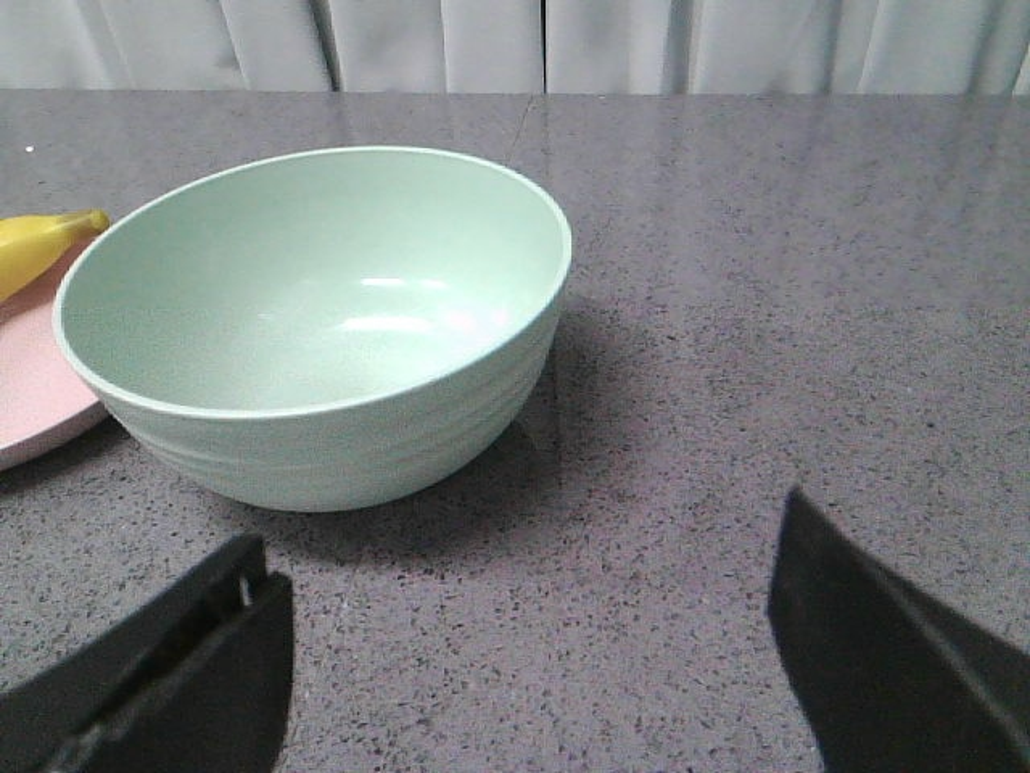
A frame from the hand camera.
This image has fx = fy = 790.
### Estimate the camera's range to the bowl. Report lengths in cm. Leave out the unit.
40.5

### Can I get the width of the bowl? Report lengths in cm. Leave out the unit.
17.5

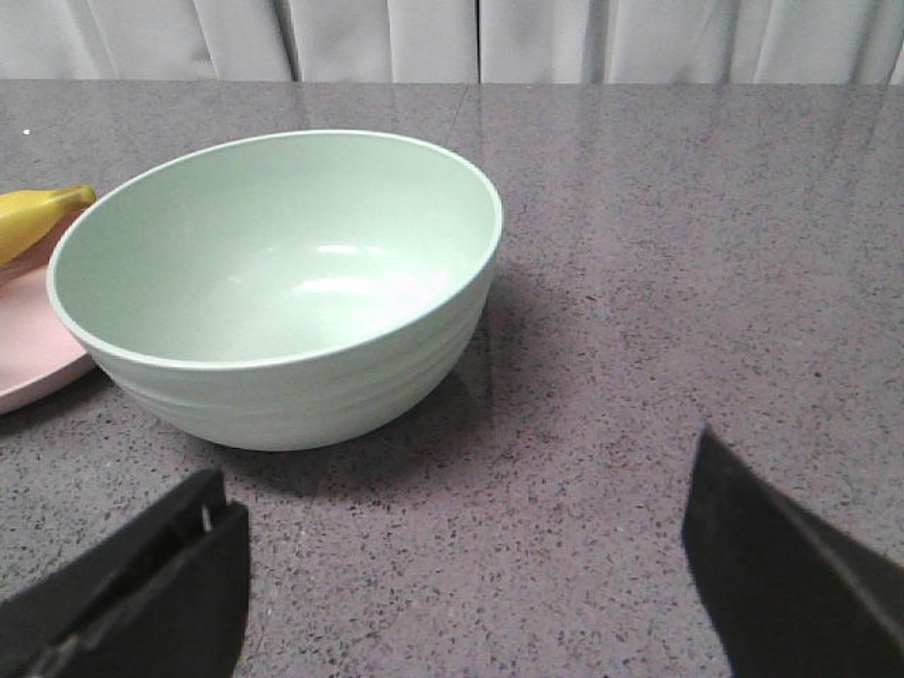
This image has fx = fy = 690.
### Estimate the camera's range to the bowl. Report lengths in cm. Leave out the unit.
40.4

